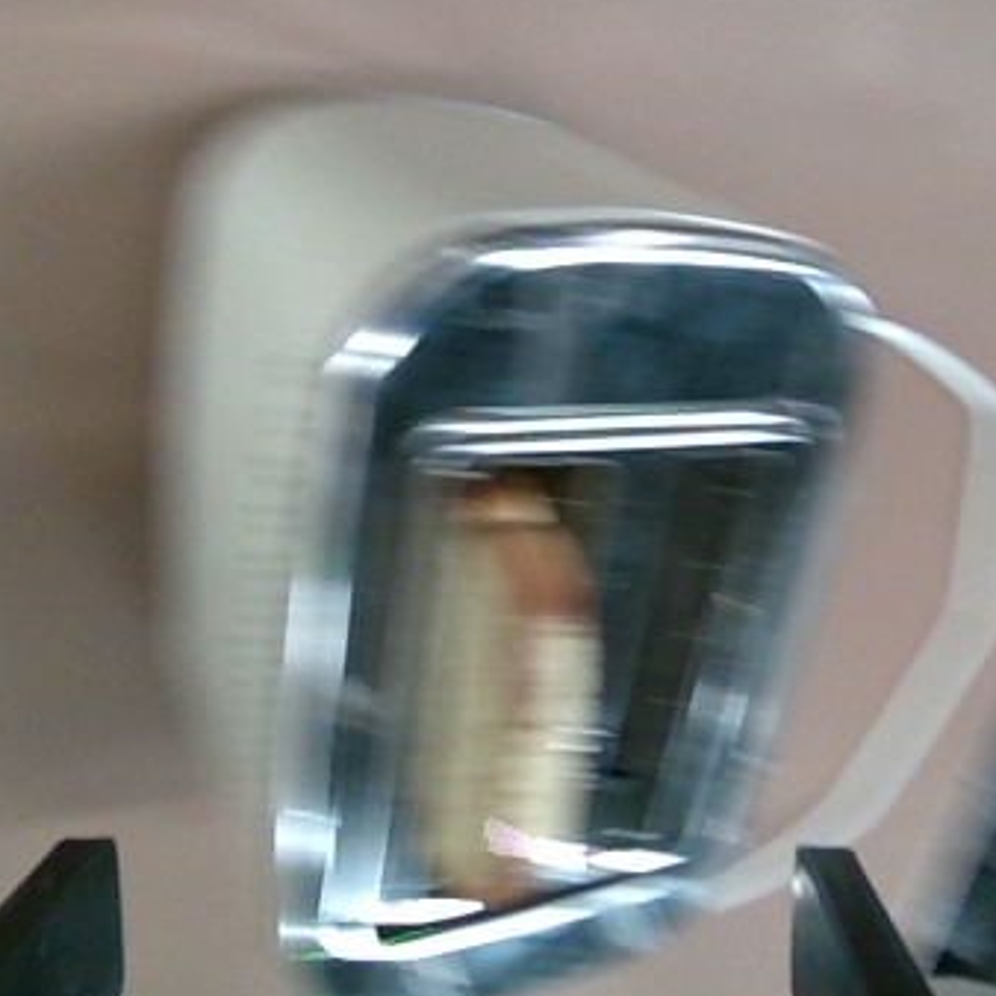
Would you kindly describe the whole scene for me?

A pale appliance with a shiny metal top sits on a pinkish-beige surface, with a piece of bread in its opening and a whitish cord-like loop beside it. Dark gripper tips show at the lower corners, and the picture is rather blurry.

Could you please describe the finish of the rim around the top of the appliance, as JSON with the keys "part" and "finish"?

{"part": "top rim", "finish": "shiny, reflective metal"}

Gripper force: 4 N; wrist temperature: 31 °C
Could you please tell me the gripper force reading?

The gripper force reading is 4 N.

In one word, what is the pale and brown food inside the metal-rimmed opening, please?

Bread

What distance separates the toaster at 537,573 from the camera in mm?

Approx. 277 mm

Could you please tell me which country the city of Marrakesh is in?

Morocco

The toaster at 537,573 is on the left or the right of the end effector?

Right

What distance along the pointing axis separates the jaws from the bread at 502,688 in mm?

Approx. 124 mm

How far is the toaster at 537,573 from the tool's pointing line, up or down, in the wrist camera image in mm?

18 mm up

